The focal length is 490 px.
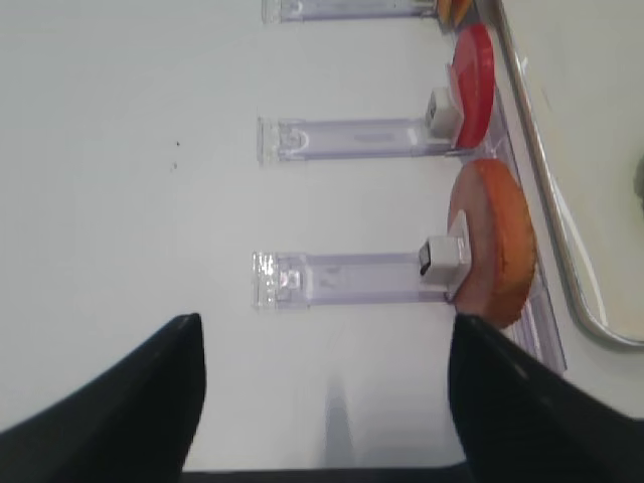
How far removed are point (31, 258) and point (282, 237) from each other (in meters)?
0.17

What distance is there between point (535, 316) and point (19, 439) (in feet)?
0.95

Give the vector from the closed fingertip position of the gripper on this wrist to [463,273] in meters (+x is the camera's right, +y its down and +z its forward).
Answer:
(0.077, 0.002, 0.153)

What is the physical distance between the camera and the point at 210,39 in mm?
429

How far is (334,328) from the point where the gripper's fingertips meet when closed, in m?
0.19

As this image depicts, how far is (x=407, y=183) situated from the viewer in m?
0.36

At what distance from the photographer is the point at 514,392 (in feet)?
0.28

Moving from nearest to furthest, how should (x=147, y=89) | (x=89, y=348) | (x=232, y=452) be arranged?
(x=232, y=452)
(x=89, y=348)
(x=147, y=89)

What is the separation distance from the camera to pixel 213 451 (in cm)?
27.9

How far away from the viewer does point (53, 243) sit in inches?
13.36

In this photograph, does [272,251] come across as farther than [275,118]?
No

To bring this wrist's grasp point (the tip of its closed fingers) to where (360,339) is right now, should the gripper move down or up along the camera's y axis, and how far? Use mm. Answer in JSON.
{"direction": "down", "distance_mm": 47}

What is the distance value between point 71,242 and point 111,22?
0.22 meters

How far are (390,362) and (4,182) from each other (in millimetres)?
303

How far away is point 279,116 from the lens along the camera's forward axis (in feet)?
1.27

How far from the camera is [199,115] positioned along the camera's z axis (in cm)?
38.9

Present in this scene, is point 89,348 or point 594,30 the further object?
point 594,30

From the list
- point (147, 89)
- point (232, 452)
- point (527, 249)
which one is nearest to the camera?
point (527, 249)

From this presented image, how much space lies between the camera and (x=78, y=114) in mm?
392

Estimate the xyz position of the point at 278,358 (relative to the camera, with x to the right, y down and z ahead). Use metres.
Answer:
(-0.027, 0.085, 0.301)

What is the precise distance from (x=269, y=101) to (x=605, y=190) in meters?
0.26

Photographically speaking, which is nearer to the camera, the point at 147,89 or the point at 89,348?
the point at 89,348

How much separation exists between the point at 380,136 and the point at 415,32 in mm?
115

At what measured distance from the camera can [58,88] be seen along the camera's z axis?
1.328 feet

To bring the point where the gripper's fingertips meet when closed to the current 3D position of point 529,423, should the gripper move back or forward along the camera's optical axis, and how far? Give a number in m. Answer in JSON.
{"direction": "back", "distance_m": 0.042}

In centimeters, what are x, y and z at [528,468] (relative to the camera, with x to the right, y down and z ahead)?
(3.3, 4.0, 8.0)

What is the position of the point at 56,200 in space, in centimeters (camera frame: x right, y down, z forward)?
(-19.0, -1.3, 35.5)
